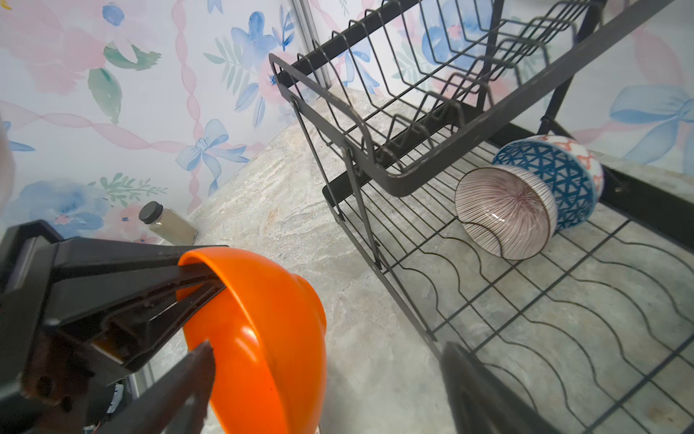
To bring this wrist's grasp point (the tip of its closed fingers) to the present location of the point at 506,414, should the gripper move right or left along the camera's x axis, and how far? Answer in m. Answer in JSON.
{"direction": "right", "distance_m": 0.041}

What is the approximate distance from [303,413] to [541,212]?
331 mm

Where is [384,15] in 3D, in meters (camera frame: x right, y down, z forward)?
(0.064, -0.215, 0.276)

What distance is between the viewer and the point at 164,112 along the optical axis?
53.1cm

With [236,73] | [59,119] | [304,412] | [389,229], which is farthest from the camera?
[236,73]

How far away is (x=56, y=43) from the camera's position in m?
0.397

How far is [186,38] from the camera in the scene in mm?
504

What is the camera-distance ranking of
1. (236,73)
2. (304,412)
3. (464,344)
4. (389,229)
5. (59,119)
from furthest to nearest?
(236,73) → (59,119) → (389,229) → (464,344) → (304,412)

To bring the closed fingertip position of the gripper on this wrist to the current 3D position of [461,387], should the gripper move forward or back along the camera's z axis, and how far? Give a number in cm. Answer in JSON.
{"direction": "back", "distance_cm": 2.1}

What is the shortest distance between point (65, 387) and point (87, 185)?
1.855ft

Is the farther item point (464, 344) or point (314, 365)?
point (464, 344)

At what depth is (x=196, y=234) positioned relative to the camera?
1.807 ft

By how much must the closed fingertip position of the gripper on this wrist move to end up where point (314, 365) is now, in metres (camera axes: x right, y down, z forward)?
(-0.005, 0.006, 0.005)

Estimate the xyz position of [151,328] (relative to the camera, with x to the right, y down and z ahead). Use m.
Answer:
(-0.104, 0.062, 0.144)

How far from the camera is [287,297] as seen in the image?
106 millimetres

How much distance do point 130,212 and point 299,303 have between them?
2.135 feet

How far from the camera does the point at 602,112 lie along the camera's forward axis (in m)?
0.341

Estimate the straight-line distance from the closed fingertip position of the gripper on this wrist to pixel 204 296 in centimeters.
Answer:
9.8

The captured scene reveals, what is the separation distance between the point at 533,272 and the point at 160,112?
0.715 meters

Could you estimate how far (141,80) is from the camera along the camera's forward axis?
48.4cm

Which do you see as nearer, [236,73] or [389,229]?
[389,229]

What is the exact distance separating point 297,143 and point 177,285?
52.1 centimetres

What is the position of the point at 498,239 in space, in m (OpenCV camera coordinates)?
(0.226, 0.028, 0.321)

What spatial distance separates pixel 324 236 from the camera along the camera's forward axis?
1.437 ft

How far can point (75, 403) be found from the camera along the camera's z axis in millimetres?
112

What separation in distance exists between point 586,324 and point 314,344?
0.331 m

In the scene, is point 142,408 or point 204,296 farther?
point 204,296
